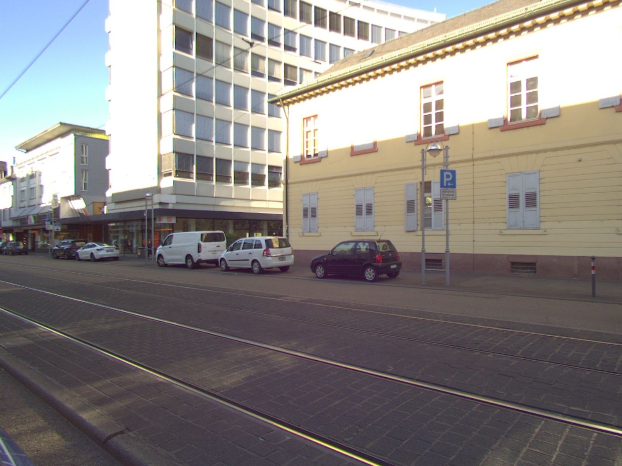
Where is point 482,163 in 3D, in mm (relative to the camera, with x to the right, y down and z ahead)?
(6576, -2581, 15615)

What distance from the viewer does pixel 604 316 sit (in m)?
7.61

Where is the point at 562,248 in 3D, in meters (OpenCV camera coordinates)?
(8.56, 0.51, 13.76)

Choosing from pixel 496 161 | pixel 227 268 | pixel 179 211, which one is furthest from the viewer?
pixel 179 211

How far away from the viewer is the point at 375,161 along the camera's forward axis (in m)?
19.0

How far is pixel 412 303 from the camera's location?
987 cm

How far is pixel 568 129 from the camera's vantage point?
13.7m

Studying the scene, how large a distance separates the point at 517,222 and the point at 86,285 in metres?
15.1

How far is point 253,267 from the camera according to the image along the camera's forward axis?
60.2ft

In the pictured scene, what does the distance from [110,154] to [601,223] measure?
3848 cm

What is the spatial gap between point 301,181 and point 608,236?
1393 centimetres

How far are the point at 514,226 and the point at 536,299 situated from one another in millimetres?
5286

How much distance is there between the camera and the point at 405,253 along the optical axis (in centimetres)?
1784

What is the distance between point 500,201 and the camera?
15164mm

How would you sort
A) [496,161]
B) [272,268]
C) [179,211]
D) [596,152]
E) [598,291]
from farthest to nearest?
[179,211] > [272,268] > [496,161] > [596,152] > [598,291]

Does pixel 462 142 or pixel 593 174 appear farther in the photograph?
pixel 462 142

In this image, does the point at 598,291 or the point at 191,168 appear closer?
the point at 598,291

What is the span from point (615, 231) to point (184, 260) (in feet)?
62.5

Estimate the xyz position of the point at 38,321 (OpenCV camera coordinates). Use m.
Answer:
(-4.92, 1.55, 7.67)

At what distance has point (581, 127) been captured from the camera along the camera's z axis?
43.9 feet

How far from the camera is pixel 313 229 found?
70.8 feet

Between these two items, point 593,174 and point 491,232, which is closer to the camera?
point 593,174

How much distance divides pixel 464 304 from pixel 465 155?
321 inches
